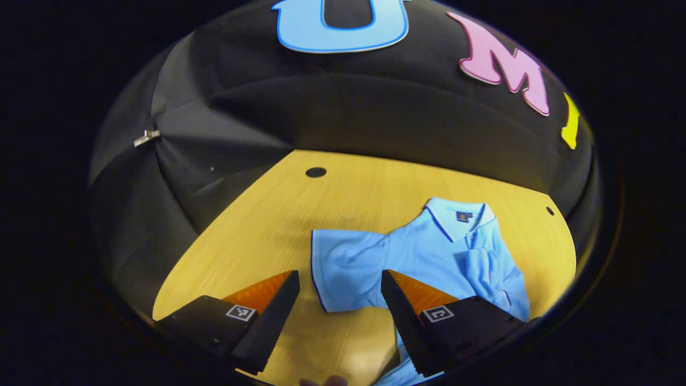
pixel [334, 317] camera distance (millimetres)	150
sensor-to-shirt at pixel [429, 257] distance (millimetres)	222
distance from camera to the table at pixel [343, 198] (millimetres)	340
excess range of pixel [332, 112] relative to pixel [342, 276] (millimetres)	199
